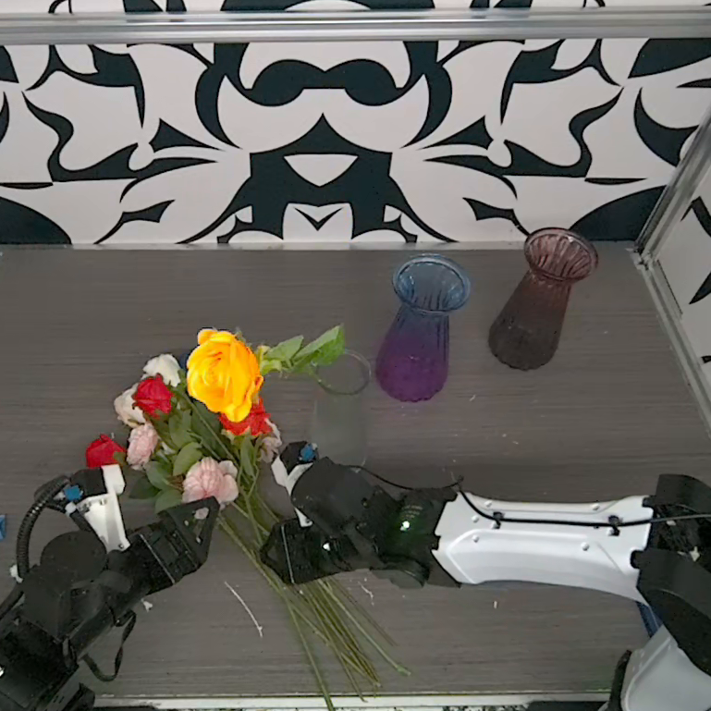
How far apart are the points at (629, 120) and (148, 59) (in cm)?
74.6
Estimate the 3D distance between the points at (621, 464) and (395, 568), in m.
0.51
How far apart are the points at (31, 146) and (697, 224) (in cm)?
109.5
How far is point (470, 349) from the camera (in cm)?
108.0
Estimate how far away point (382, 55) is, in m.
1.02
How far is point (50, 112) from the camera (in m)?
1.08
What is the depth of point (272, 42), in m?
1.01
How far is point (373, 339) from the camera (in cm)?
103.2
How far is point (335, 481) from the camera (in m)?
0.65
